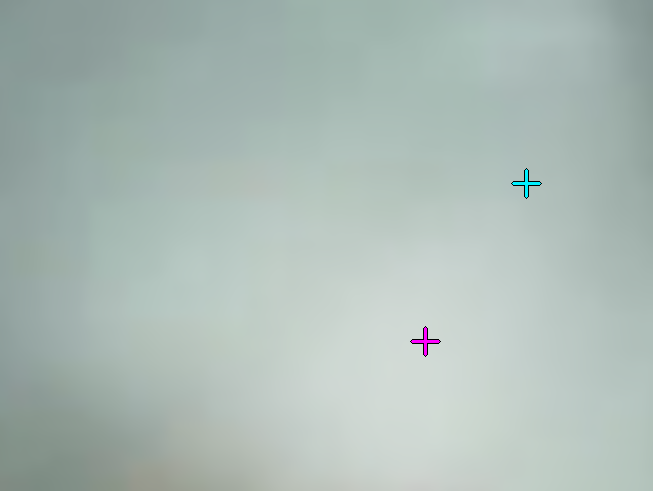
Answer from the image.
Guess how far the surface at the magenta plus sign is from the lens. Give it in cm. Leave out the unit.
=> 13.9
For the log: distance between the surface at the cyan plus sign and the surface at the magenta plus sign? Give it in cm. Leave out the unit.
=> 7.1
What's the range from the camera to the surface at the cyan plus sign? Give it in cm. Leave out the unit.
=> 17.0
